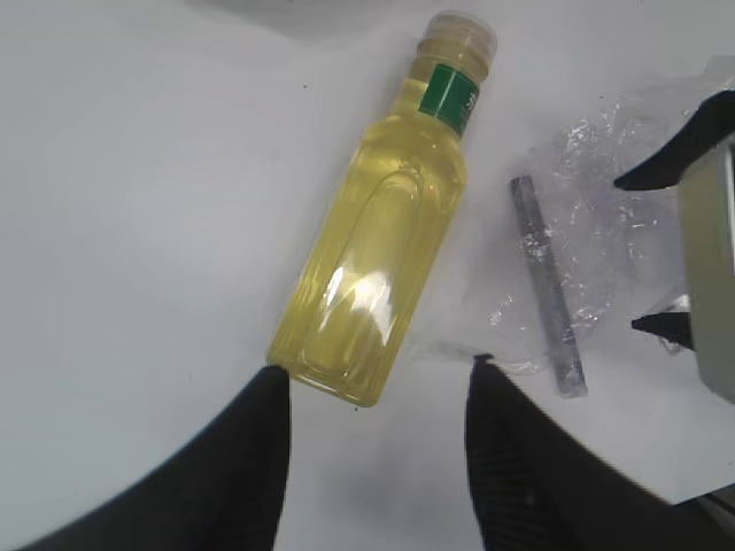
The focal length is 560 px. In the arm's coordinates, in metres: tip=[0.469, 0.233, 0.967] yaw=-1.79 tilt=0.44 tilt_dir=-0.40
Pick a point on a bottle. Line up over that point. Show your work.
Bottle: at (350, 309)
Going straight down, the gripper lands at: (346, 344)
Error right in the picture ≈ 0.002 m
Error up in the picture ≈ 0.017 m
Picture right, in the arm's axes = (cos(yaw), sin(yaw)) = (cos(-1.79), sin(-1.79)) = (-0.217, -0.976)
Picture up, in the arm's axes = (-sin(yaw), cos(yaw)) = (0.976, -0.217)
Move = error right × picture right + error up × picture up = 0.002 × (-0.217, -0.976) + 0.017 × (0.976, -0.217) = (0.016, -0.006) m
Target = tip + move = (0.469, 0.233) + (0.016, -0.006) = (0.485, 0.227) m
Distance to move = √(0.016² + (-0.006)²) = 0.017 m
Lined up already (within 0.02 m)? 0.017 < 0.02, so yes
